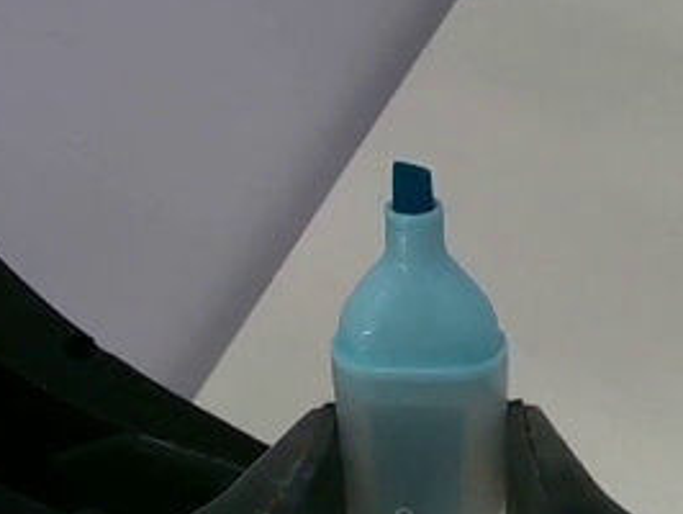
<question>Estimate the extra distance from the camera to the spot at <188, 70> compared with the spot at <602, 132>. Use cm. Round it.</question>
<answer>around 9 centimetres</answer>
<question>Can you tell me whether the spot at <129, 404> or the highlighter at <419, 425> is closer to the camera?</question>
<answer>the highlighter at <419, 425></answer>
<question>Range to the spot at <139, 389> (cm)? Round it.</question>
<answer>around 17 centimetres</answer>
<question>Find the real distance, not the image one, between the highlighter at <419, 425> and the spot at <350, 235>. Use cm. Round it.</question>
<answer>around 47 centimetres</answer>
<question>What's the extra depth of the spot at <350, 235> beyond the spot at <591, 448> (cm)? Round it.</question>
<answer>around 18 centimetres</answer>
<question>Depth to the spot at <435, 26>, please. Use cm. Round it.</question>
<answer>around 66 centimetres</answer>
